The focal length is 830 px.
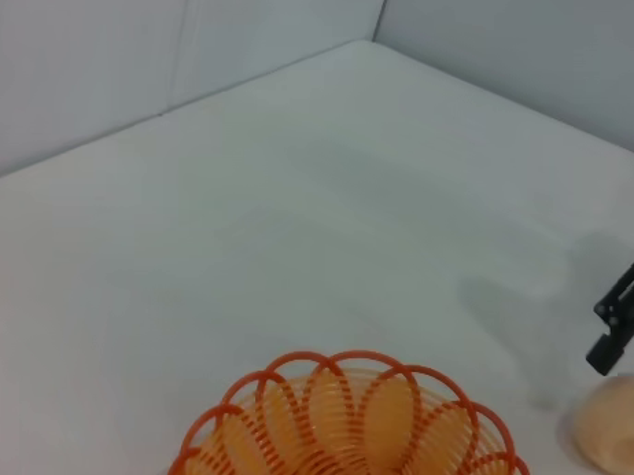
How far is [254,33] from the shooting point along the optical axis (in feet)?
2.38

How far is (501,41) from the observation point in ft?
3.00

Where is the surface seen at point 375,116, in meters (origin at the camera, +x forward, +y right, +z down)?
(0.784, 0.054, -0.113)

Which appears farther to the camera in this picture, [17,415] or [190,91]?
[190,91]

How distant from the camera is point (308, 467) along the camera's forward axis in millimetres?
366

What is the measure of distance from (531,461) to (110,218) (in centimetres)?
28.7

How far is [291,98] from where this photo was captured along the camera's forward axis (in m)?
0.77

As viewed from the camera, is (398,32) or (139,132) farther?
(398,32)

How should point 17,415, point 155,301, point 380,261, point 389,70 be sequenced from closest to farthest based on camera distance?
1. point 17,415
2. point 155,301
3. point 380,261
4. point 389,70

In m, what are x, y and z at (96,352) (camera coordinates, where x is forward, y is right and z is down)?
(0.420, -0.112, 0.058)

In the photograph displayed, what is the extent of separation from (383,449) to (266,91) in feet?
1.49

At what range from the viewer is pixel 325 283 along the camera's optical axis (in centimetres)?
52.9

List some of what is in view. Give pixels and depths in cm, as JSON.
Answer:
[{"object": "pastry", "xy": [629, 429], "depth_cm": 44.5}]

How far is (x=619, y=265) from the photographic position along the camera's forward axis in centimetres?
66.2

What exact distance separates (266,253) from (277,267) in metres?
0.01

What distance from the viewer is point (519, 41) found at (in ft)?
2.98

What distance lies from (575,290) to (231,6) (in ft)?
1.13

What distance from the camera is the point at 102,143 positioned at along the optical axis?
597 mm
